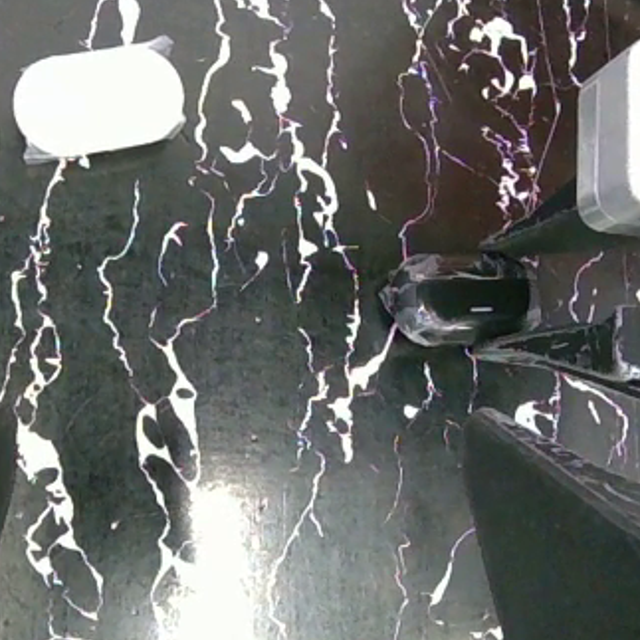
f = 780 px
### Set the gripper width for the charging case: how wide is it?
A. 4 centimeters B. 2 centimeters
A

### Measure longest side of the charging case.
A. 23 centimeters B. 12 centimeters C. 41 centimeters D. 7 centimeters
D

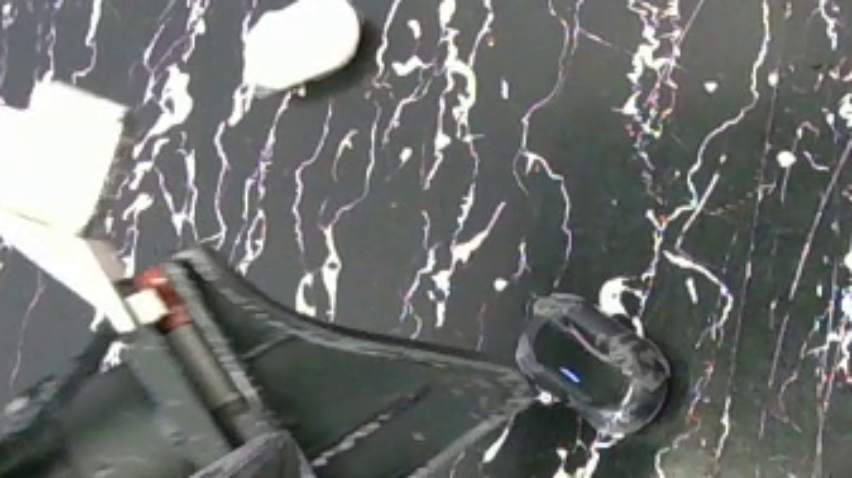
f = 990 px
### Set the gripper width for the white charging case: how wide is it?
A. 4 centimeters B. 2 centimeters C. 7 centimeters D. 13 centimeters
A

